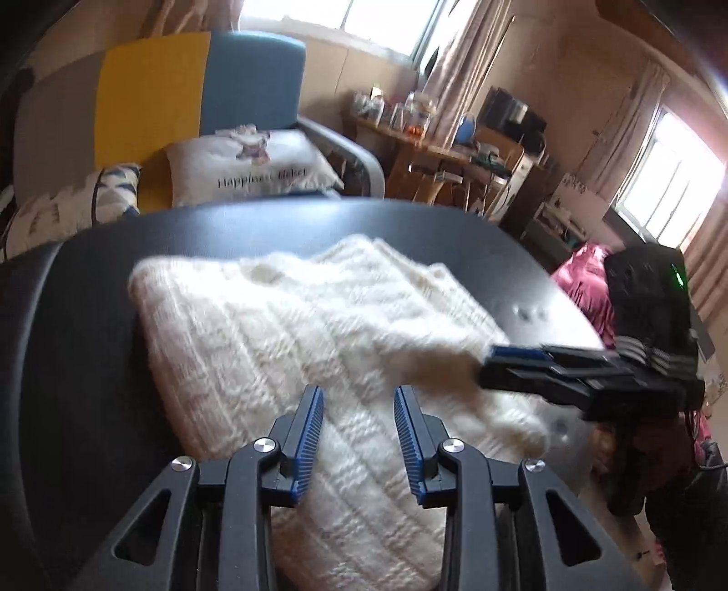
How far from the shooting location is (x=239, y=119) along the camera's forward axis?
716 millimetres

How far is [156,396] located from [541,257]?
269.3cm

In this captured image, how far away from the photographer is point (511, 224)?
2323 mm

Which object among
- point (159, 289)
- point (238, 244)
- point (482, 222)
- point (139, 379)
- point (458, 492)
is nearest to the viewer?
point (458, 492)

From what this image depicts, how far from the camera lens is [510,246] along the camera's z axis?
0.55 meters

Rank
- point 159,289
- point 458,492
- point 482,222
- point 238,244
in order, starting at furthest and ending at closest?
1. point 482,222
2. point 238,244
3. point 159,289
4. point 458,492

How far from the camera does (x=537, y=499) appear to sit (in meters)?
0.05

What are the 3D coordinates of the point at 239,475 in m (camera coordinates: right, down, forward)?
(-0.033, 0.043, 0.062)

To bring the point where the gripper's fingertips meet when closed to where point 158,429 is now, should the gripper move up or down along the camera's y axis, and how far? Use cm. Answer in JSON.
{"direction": "down", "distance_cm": 4.4}

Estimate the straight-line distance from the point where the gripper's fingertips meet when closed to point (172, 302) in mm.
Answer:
113

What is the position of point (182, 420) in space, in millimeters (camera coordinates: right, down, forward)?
(-86, 51, 110)

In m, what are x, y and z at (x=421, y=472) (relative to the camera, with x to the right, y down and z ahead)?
(0.018, 0.045, 0.070)

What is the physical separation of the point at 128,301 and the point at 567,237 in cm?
276.2

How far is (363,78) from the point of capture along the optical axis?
3.508 ft

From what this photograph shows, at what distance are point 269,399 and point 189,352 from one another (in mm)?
47

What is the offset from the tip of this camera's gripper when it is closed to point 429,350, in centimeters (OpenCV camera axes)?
(3.8, -1.7, 1.5)

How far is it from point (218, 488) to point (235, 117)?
104.1 centimetres

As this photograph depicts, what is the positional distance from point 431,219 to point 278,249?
310 millimetres

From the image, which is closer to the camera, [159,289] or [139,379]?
[159,289]

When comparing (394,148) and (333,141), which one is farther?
(394,148)

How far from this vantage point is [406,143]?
3.228 ft

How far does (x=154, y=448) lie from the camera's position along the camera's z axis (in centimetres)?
13.7

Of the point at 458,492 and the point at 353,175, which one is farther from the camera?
the point at 353,175

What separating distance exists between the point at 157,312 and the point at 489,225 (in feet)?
2.17

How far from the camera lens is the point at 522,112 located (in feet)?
5.35

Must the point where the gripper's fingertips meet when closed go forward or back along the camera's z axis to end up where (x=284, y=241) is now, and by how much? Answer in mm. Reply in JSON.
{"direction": "forward", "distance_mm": 188}

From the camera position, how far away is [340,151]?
2.440 ft
